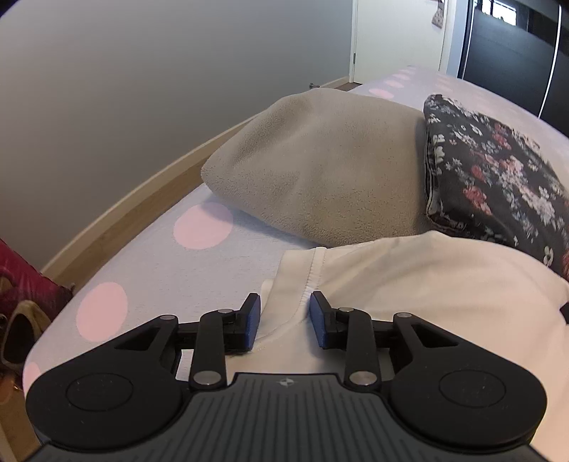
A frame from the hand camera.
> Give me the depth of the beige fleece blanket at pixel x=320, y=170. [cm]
24.5 cm.
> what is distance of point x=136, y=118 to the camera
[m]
0.860 m.
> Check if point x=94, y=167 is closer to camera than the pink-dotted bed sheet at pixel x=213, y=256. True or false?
False.
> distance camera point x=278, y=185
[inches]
9.6 in.
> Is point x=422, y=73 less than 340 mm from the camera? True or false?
False.
